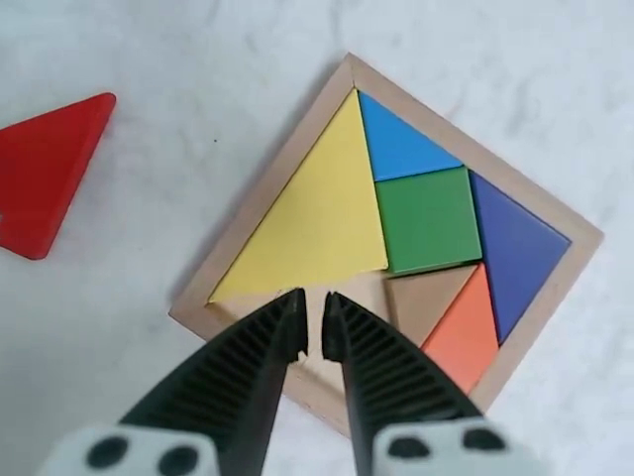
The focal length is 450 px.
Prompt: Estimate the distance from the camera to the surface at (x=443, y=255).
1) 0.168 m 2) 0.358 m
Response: 1

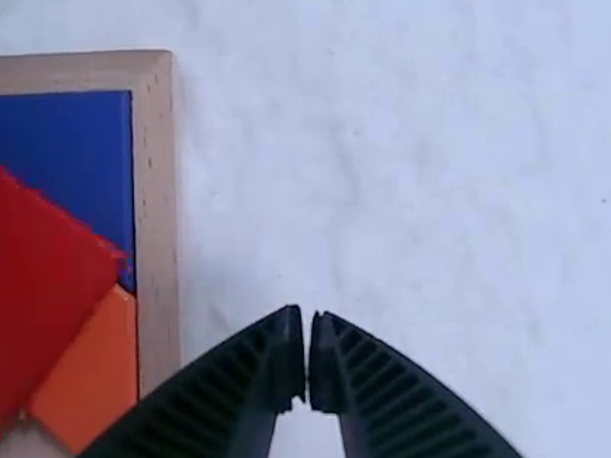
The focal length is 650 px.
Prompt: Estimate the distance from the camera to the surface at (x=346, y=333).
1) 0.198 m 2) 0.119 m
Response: 2

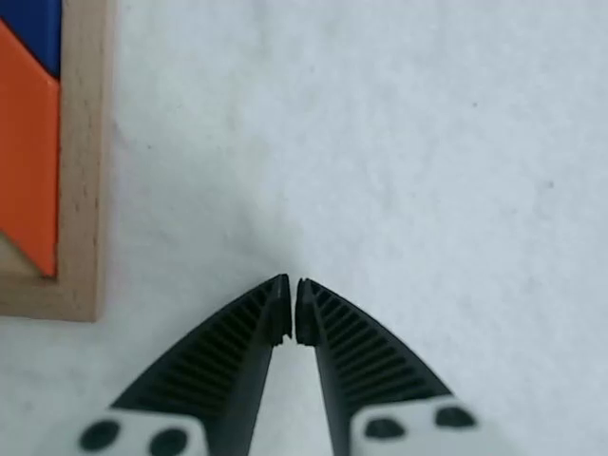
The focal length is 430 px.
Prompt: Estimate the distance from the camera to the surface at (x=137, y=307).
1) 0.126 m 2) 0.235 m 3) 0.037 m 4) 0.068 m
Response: 1

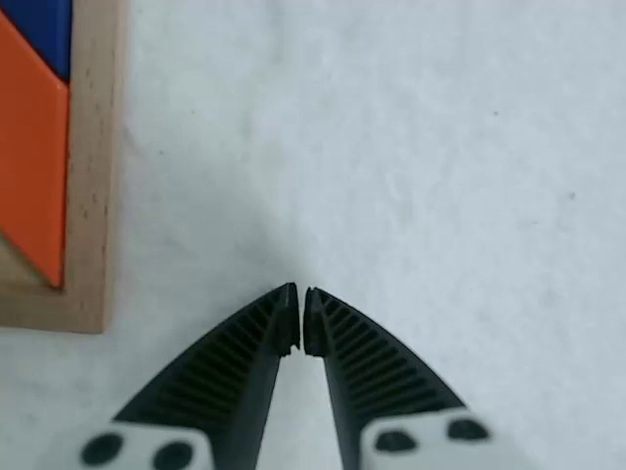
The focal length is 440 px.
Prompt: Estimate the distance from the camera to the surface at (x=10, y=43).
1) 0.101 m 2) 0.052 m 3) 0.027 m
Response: 1

